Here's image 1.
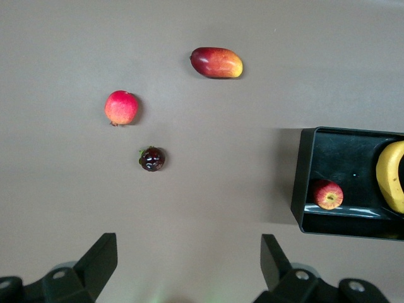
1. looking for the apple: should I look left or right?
right
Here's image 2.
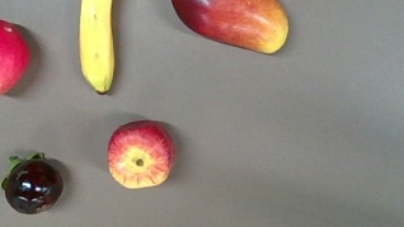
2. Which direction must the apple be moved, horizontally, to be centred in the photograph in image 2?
right
